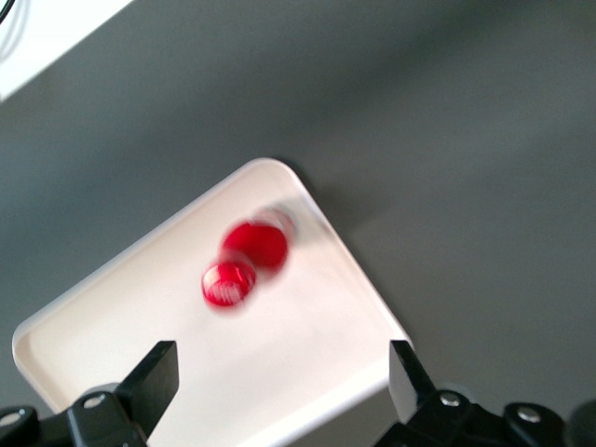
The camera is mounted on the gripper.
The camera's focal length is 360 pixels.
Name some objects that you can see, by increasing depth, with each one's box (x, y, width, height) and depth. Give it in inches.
red plastic bottle: [202, 209, 92, 98]; 9.8 in
white tray: [13, 159, 394, 288]; 15.1 in

